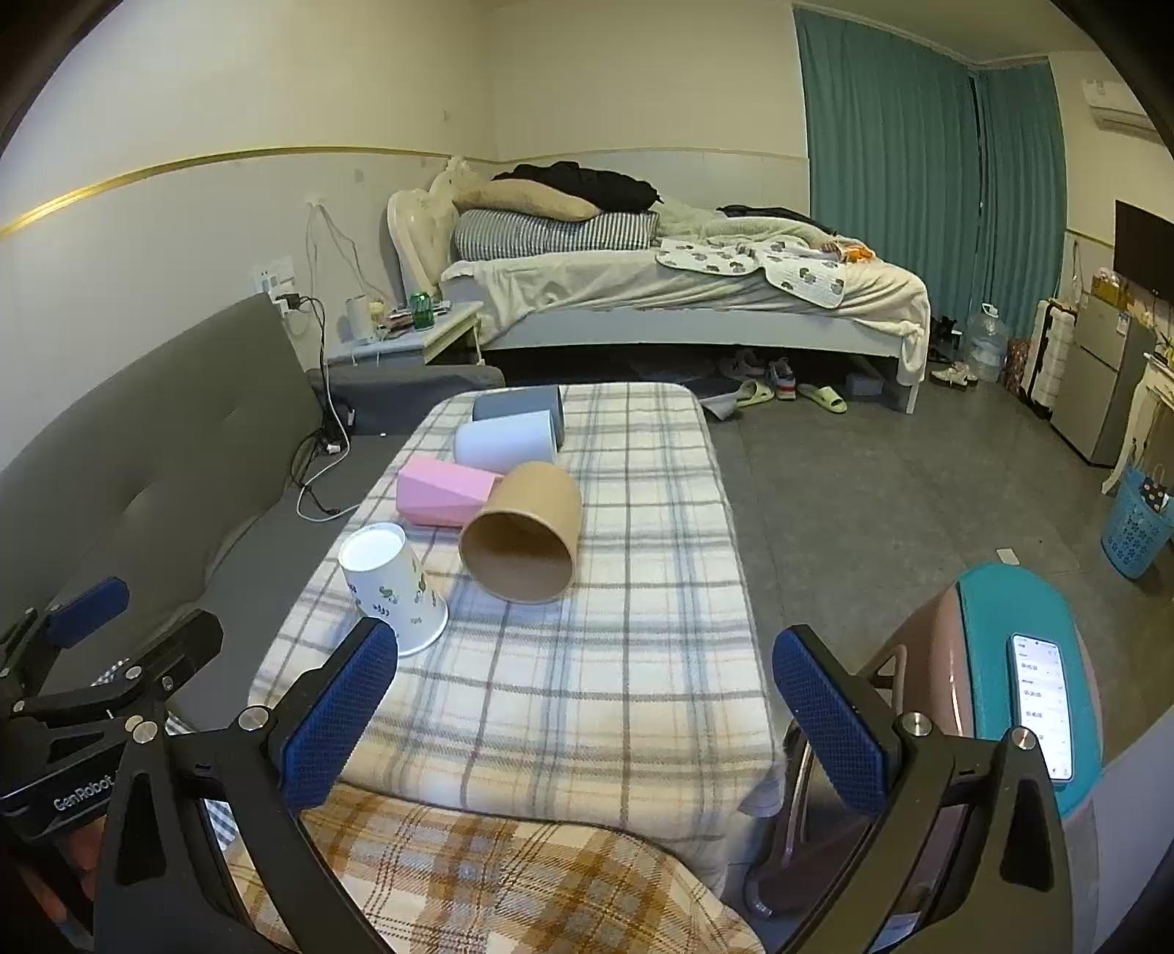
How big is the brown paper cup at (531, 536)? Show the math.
Real size ≈ 11.3 cm
Edges: (490, 592), (573, 480)
Size in the image = √((573 - 490)² + (592 - 480)²) = 139 px
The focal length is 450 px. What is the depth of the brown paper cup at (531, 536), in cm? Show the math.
Distance from the camera = focal length × real size / size in the image = 450 × 11.3 / 139 = 36.6 cm
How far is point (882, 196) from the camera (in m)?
2.155
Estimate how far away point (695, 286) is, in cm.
147.4
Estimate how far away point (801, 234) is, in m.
1.615
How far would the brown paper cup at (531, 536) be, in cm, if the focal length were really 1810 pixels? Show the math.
Distance from the camera = focal length × real size / size in the image = 1810 × 11.3 / 139 = 147.1 cm
